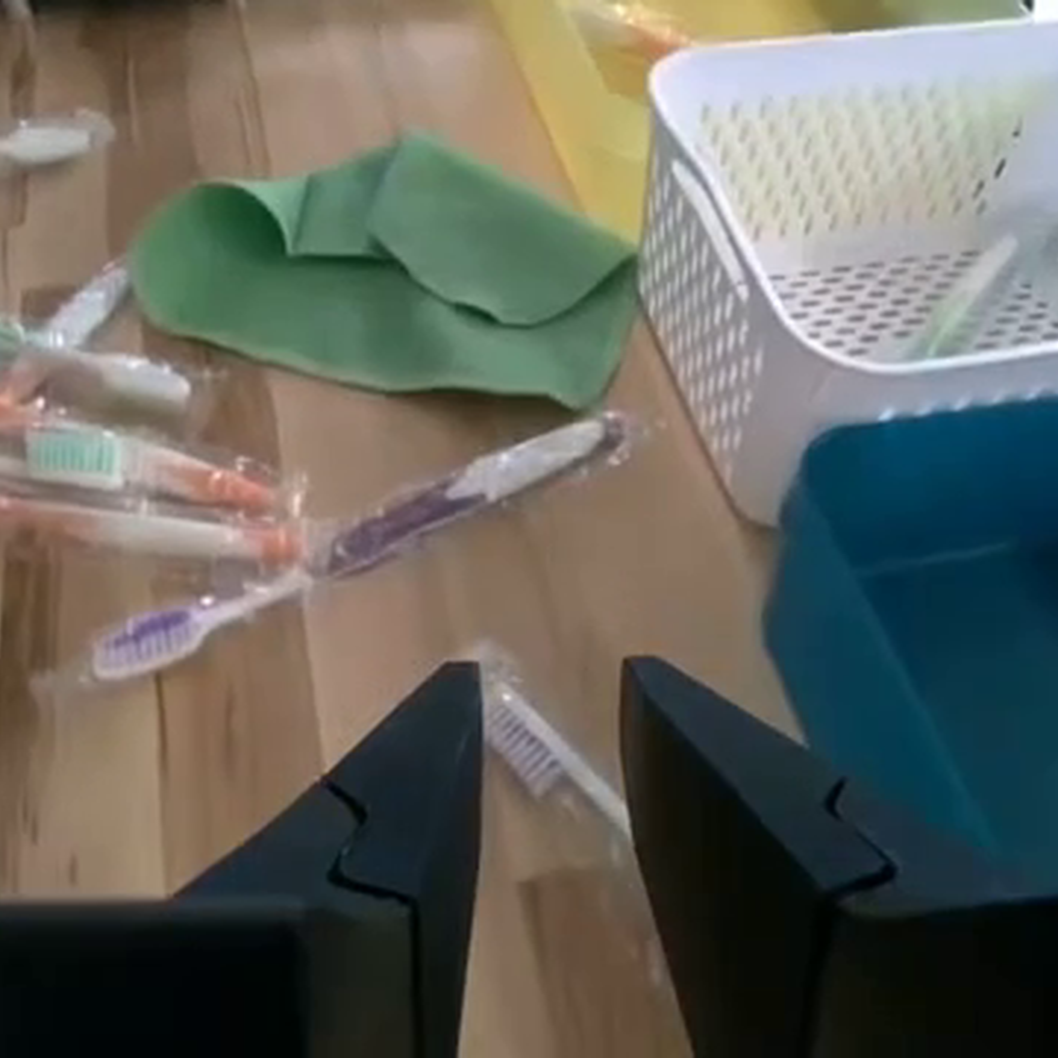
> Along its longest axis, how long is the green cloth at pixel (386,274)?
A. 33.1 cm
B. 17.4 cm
B
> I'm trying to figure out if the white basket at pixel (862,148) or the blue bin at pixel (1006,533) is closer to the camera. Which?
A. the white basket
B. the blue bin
B
